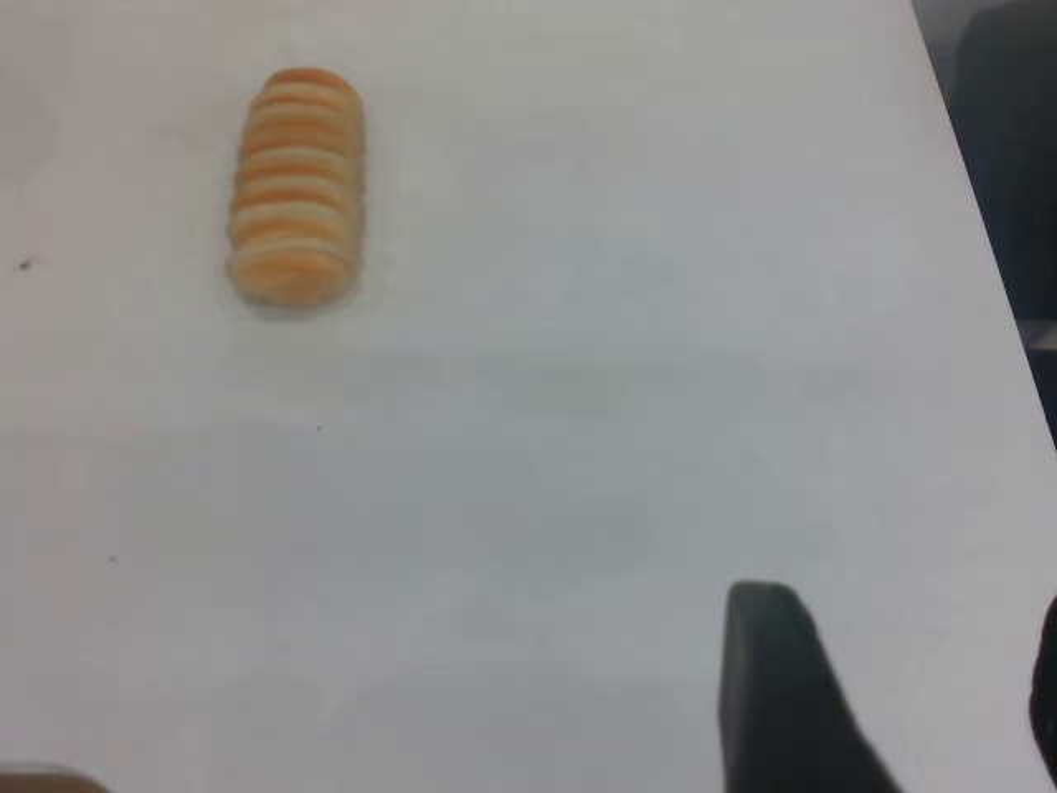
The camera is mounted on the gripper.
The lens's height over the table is 42.2cm.
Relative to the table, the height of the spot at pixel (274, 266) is 3.4cm.
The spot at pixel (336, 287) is 2.0cm above the table.
